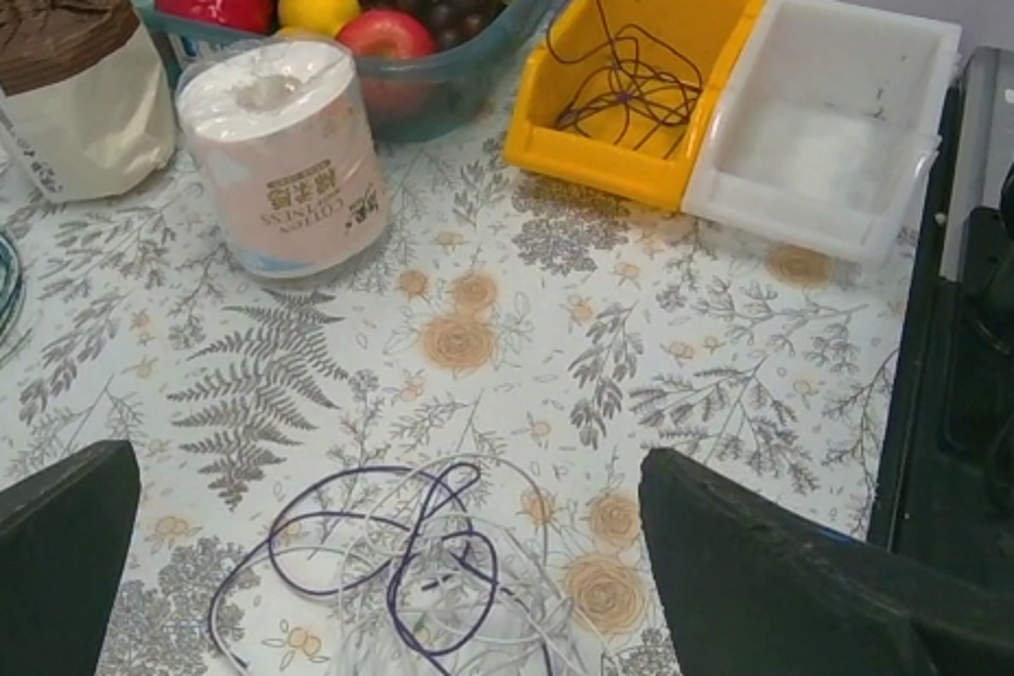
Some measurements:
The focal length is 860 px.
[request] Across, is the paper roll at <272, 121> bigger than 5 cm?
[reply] Yes.
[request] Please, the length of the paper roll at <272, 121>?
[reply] ~14.1 cm.
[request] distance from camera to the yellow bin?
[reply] ~60.9 cm.
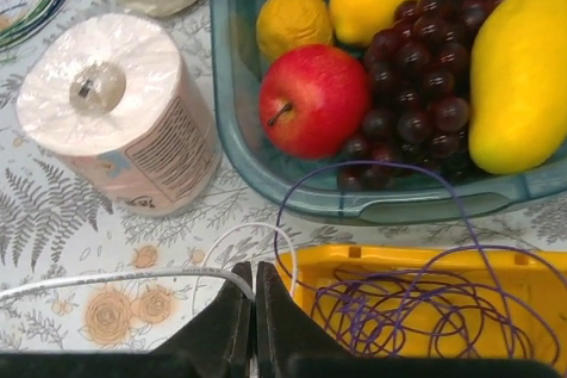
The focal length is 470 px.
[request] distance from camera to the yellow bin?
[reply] ~26.1 cm.
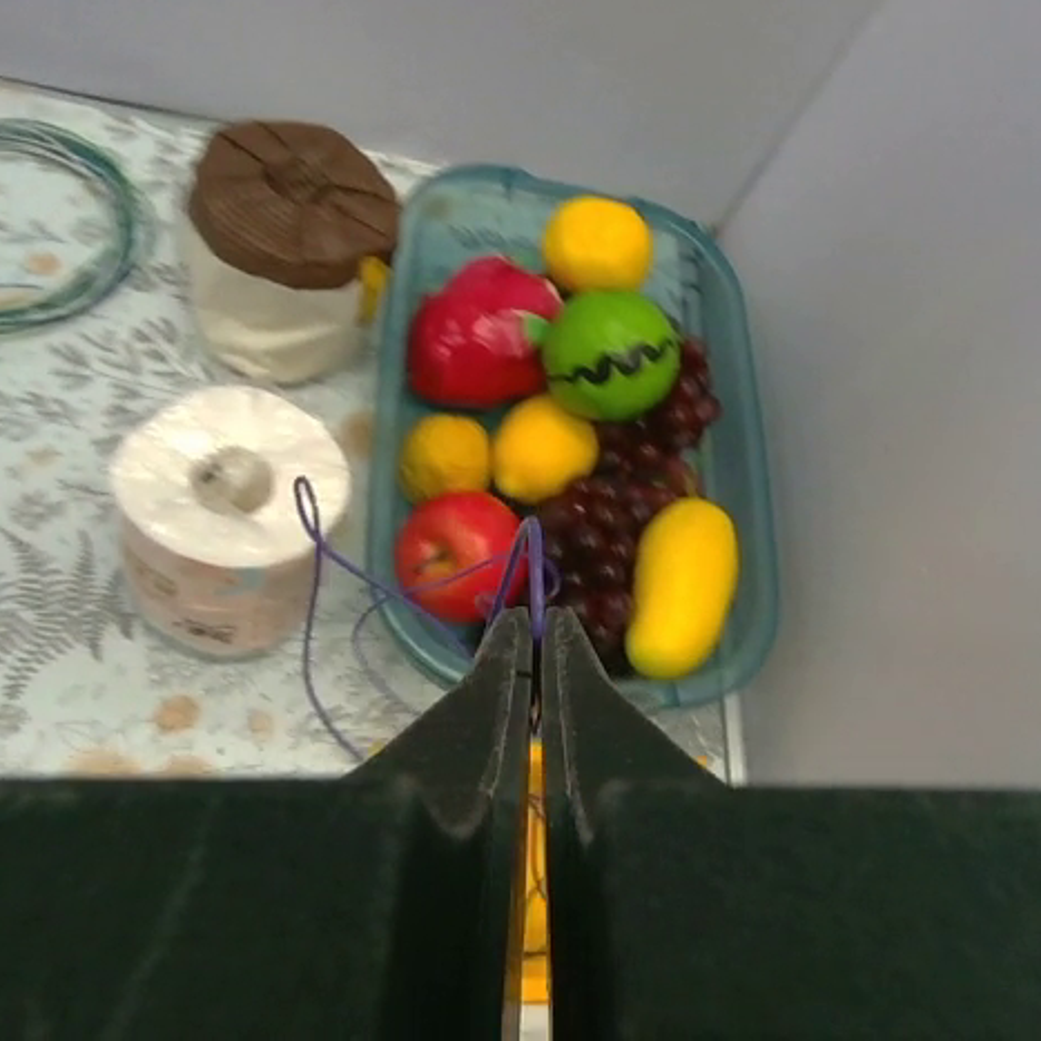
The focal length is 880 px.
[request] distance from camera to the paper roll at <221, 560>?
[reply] ~40.6 cm.
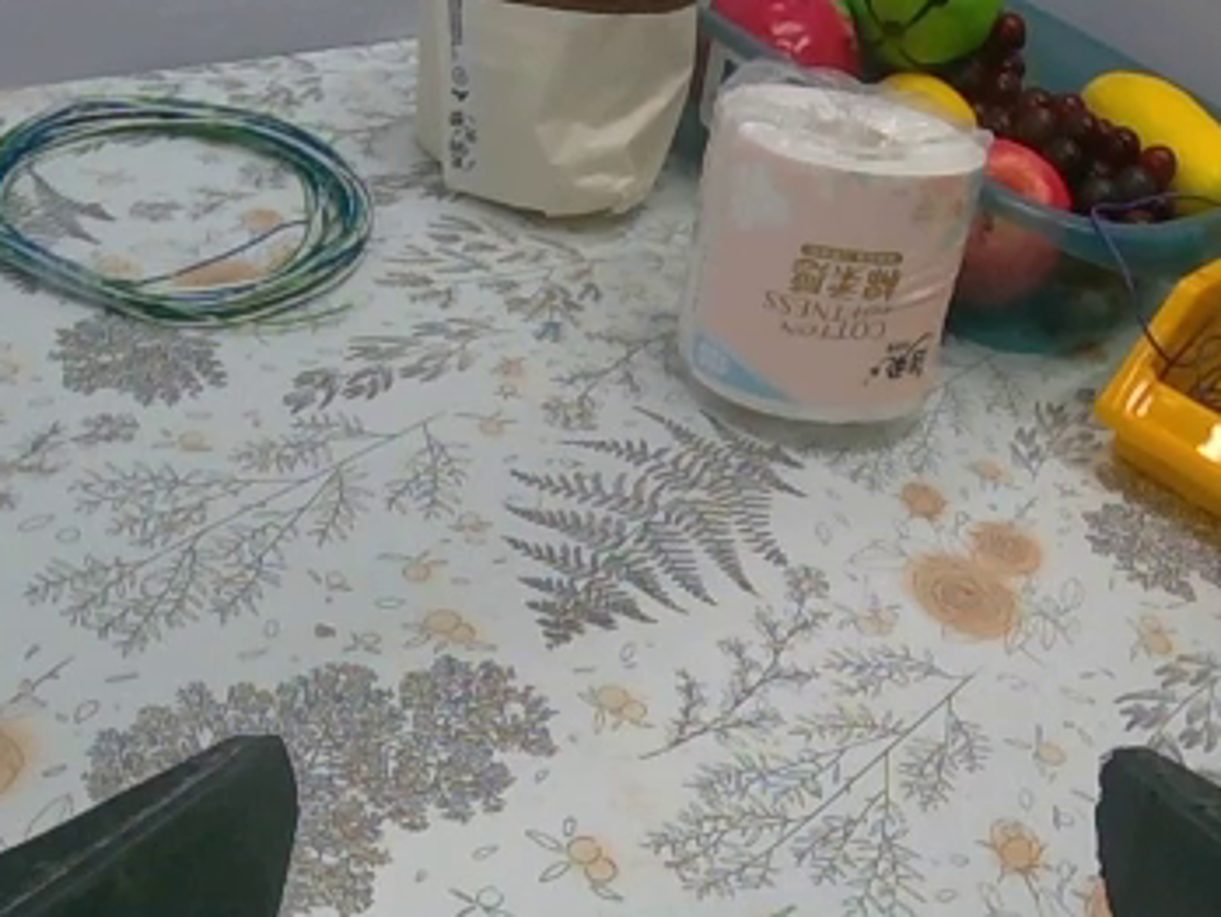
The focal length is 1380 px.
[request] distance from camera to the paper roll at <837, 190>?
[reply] ~49.6 cm.
